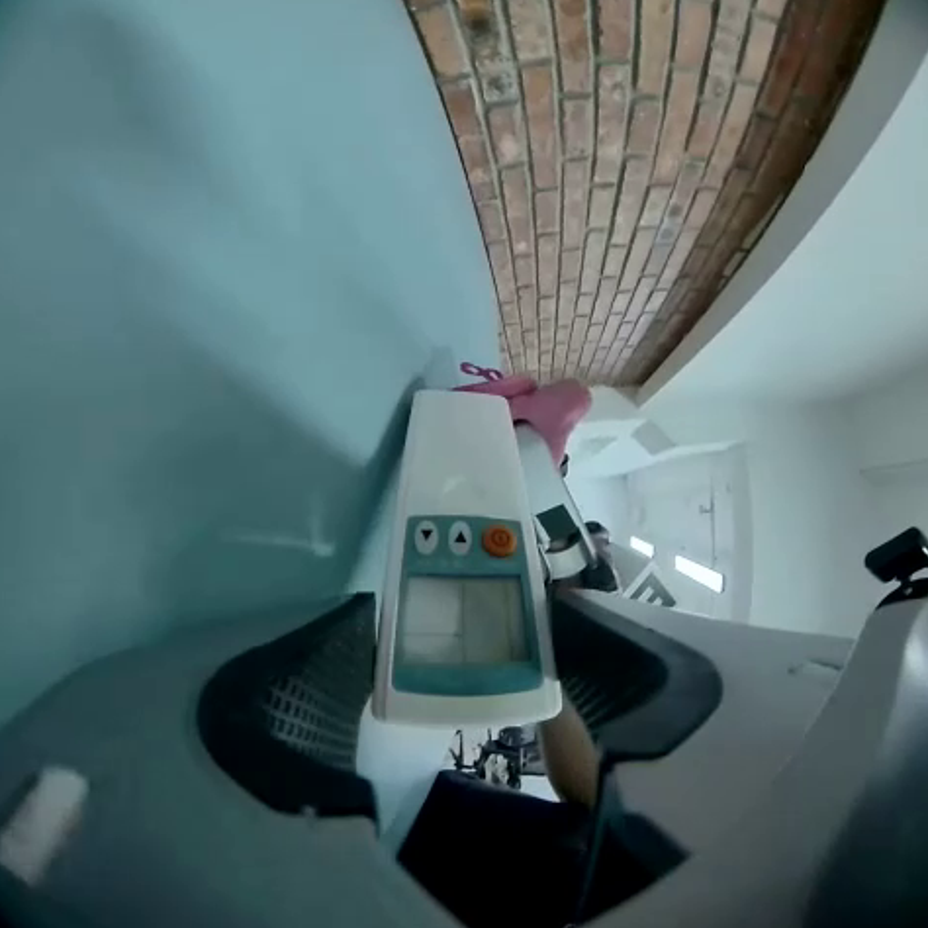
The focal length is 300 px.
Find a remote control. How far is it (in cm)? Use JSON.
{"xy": [463, 566], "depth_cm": 9.2}
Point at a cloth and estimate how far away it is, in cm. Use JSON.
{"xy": [527, 398], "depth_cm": 19.5}
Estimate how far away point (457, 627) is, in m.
0.08
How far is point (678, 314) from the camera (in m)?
0.81
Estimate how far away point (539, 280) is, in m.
0.72
